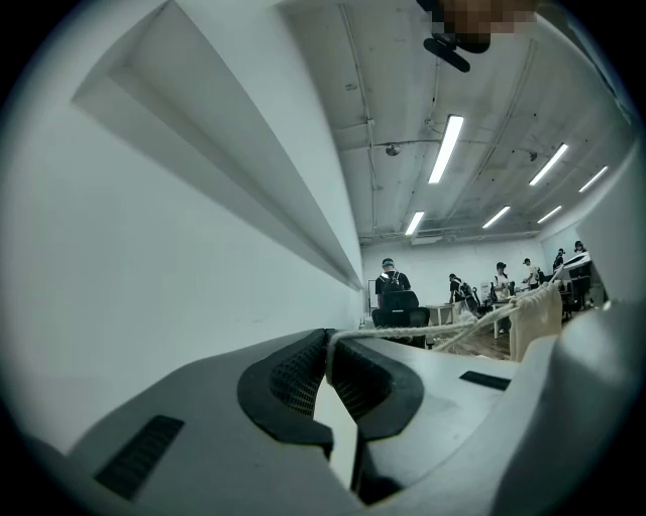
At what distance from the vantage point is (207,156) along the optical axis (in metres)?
0.282

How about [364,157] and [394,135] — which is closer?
[394,135]

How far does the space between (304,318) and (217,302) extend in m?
0.520

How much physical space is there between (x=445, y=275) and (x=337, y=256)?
5.279 meters

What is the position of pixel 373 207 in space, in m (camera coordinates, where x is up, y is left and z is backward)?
(1.177, -1.218, -3.353)

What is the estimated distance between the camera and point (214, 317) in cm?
29.3

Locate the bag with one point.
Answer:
(535,316)

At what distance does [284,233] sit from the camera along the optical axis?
0.648m

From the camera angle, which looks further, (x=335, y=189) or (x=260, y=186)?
(x=335, y=189)

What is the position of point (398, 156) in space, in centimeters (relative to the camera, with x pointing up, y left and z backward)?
(168.6, -127.7, -211.8)

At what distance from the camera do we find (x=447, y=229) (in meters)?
4.103

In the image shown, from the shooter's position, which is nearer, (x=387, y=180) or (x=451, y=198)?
(x=387, y=180)

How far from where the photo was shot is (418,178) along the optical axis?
2624mm

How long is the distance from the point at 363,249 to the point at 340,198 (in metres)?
4.364

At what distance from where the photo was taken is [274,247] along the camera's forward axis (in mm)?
563

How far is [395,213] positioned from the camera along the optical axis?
385.6 cm

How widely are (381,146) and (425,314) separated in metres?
2.119

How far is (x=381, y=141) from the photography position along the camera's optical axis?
187.3 cm
